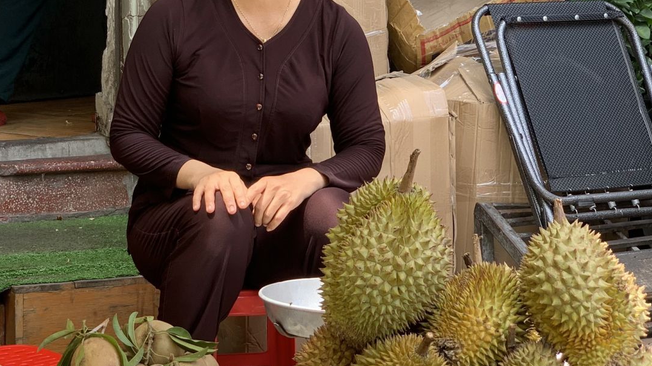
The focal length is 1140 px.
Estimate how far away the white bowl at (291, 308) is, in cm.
198.1
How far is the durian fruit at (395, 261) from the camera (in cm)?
162.7
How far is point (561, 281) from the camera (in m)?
1.53
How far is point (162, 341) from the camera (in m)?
1.74
